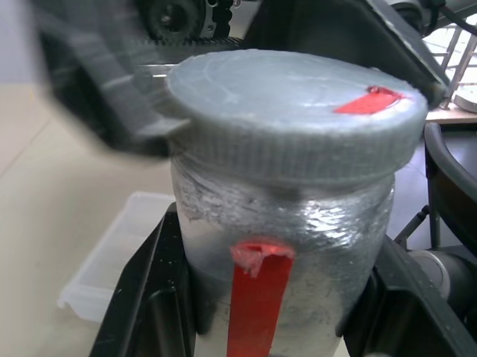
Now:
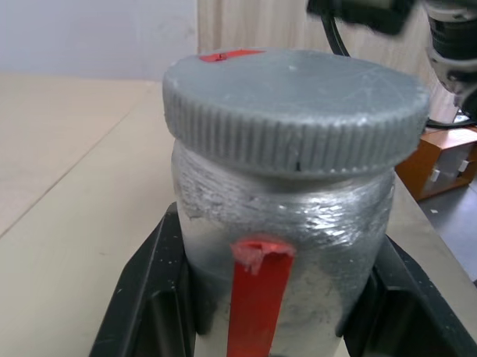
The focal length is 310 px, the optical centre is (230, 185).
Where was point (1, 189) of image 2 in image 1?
out of view
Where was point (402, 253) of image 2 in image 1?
on the gripper
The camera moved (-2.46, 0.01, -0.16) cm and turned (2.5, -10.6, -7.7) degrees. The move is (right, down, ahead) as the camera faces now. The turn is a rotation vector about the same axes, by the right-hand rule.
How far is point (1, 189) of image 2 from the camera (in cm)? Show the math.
In image 1: out of view, so can't triangulate
Estimated depth ≈ 28.7 cm
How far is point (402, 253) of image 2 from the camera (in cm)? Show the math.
In image 1: it moves with the camera, so can't triangulate
Estimated depth ≈ 6.9 cm
